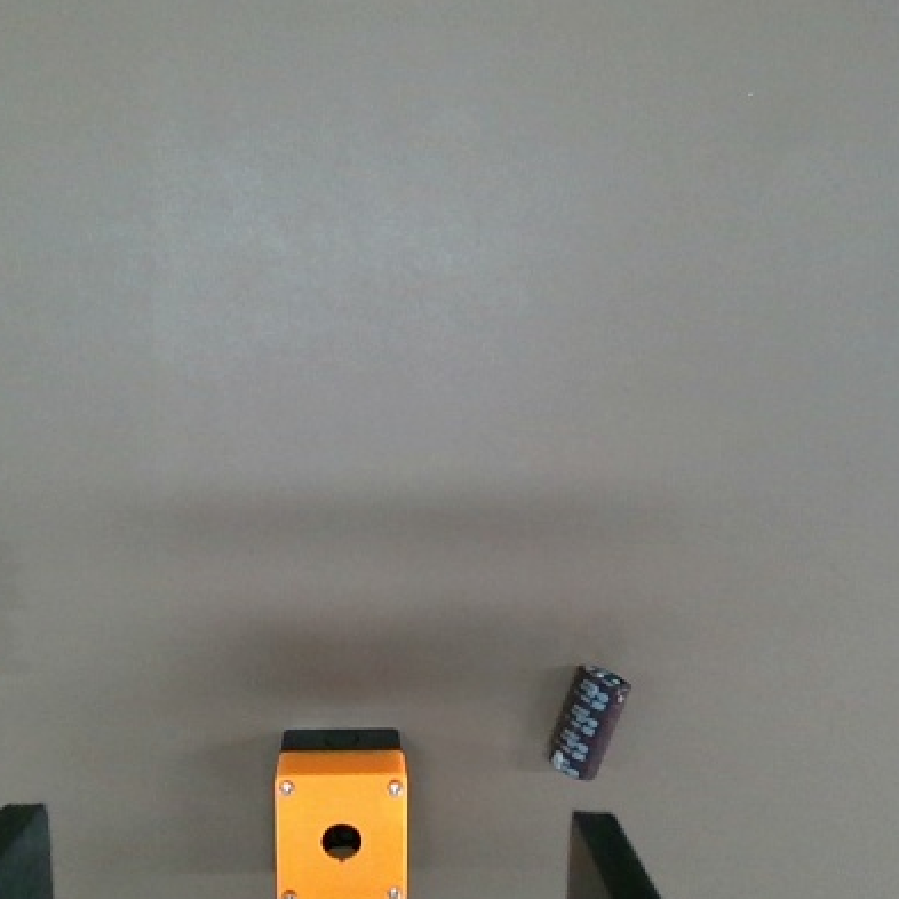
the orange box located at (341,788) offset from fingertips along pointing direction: 12.0 in
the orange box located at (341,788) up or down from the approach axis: down
